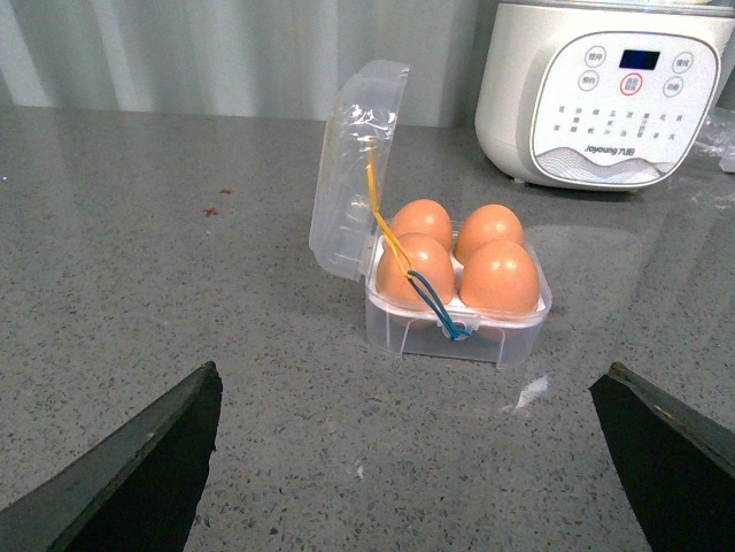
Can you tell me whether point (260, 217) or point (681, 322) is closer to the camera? point (681, 322)
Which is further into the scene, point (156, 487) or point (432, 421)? point (432, 421)
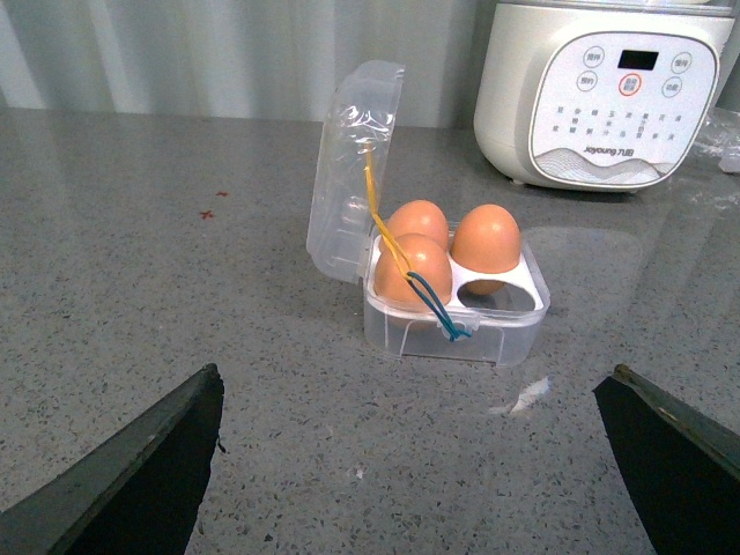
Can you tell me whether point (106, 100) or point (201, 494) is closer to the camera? point (201, 494)
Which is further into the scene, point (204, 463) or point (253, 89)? point (253, 89)
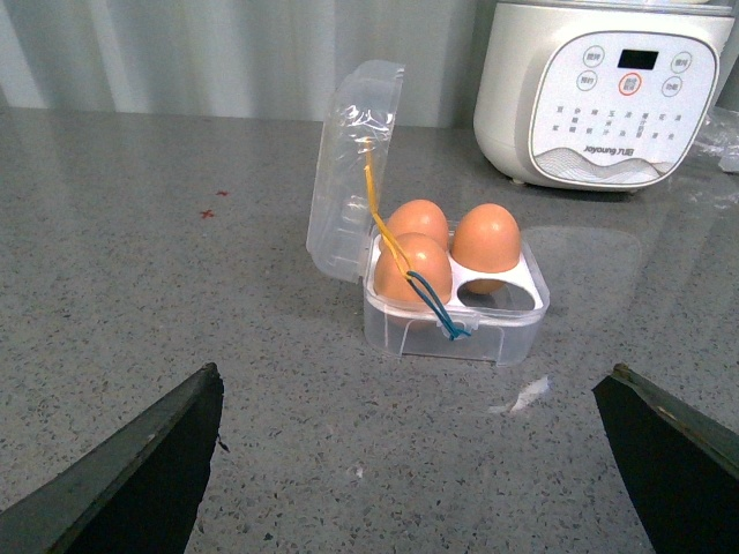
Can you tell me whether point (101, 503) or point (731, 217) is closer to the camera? point (101, 503)
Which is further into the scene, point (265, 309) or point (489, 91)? point (489, 91)
